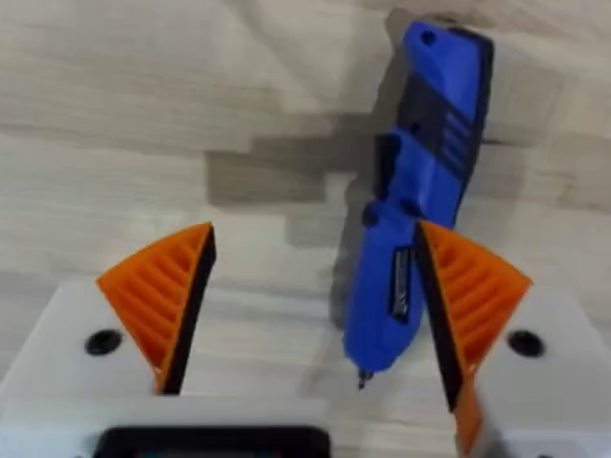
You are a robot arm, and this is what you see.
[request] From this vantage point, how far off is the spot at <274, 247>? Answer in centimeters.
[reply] around 29.6 centimeters
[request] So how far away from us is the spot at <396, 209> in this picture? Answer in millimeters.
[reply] around 250 millimeters
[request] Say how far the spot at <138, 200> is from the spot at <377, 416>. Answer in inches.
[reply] around 9.3 inches
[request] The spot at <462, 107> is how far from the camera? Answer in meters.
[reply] around 0.229 meters
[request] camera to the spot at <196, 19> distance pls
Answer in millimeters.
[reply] around 242 millimeters
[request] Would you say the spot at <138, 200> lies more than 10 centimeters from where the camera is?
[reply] yes
